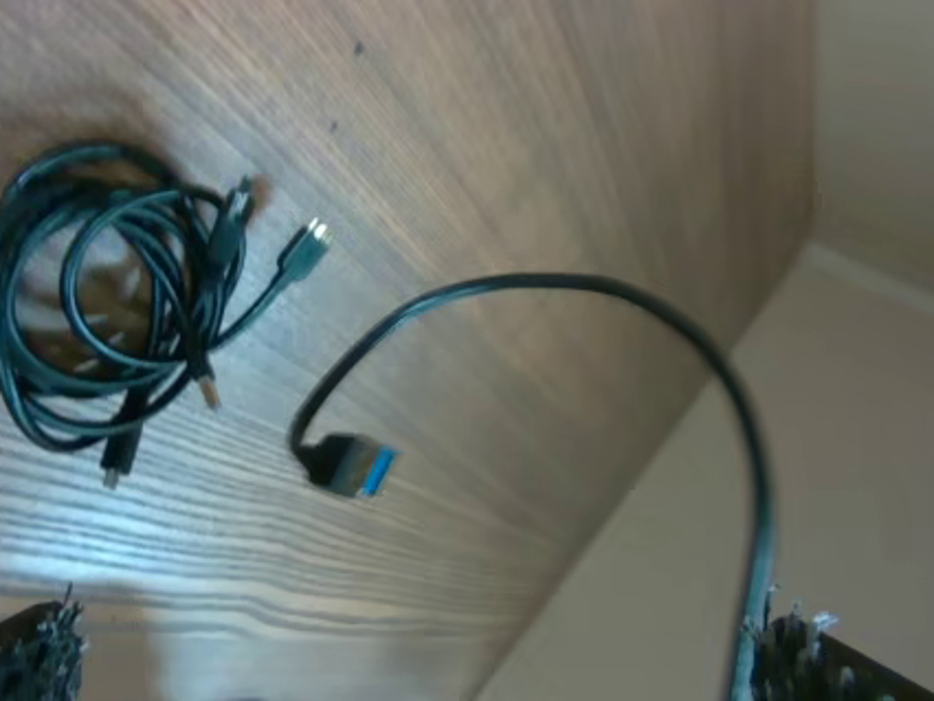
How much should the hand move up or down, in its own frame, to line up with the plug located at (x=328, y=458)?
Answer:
down by 15.2 cm
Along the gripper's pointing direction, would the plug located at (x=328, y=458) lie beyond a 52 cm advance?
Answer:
no
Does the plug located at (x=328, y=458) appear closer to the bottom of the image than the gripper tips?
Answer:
no
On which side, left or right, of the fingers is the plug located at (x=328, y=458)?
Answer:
left
